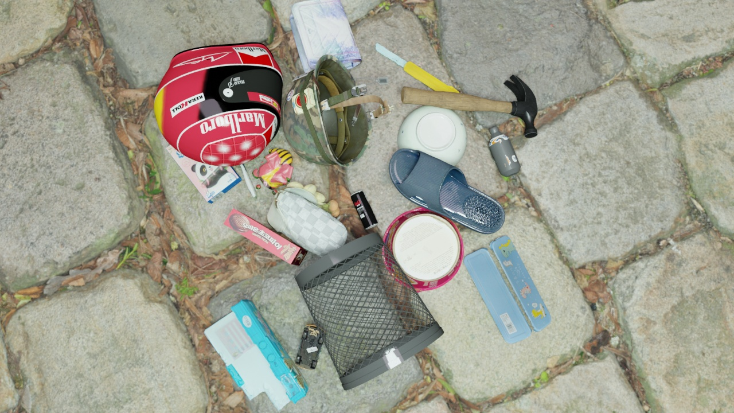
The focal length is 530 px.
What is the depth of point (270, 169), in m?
1.12
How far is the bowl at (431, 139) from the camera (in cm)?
113.2
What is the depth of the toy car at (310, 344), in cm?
109.0
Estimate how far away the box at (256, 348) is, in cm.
106.2
